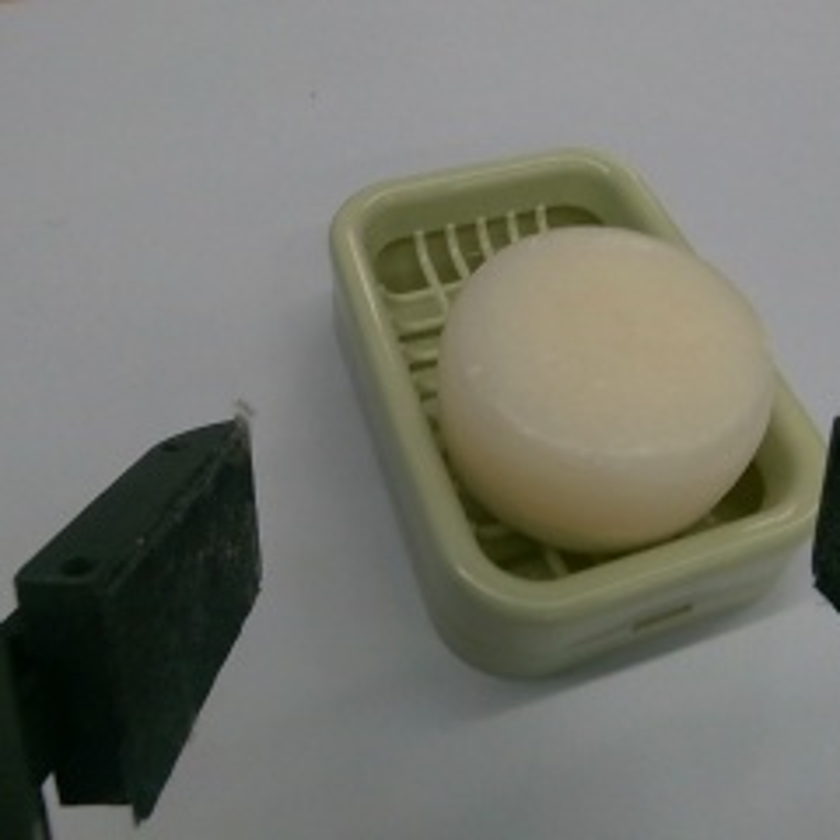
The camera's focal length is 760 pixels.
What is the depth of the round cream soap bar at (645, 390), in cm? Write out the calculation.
True span ≈ 6.9 cm
Endpoints: (439, 390), (771, 390)
Apparent span = 771 - 439 = 332 px
Depth = focal length · true span / apparent span = 760 · 6.9 / 332 = 15.8 cm
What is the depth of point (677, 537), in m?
0.16
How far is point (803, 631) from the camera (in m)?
0.17
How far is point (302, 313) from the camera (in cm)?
21.3
